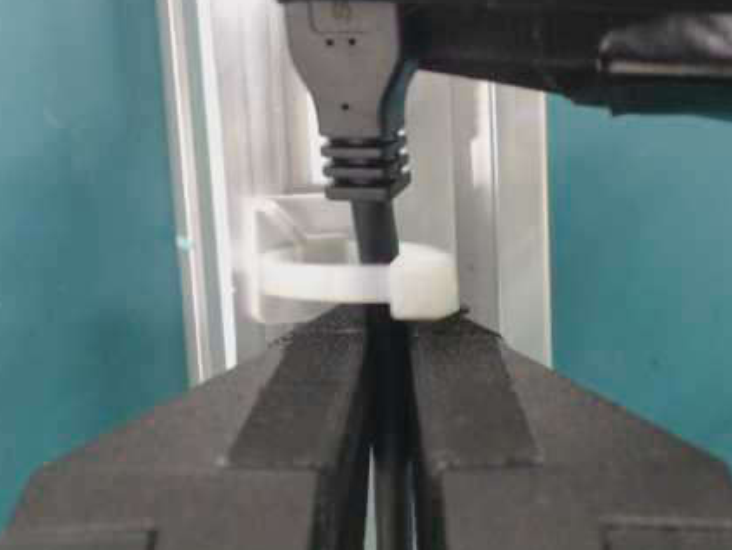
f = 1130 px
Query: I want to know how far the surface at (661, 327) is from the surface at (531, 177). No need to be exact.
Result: Around 6cm.
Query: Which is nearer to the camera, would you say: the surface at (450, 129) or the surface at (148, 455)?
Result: The surface at (148, 455).
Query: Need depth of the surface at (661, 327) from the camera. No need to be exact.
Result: Around 24cm.
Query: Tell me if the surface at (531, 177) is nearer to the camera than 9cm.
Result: No.
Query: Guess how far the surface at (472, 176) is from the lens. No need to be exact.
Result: Around 19cm.
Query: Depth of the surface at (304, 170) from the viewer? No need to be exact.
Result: Around 18cm.
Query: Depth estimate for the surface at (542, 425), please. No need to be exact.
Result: Around 10cm.
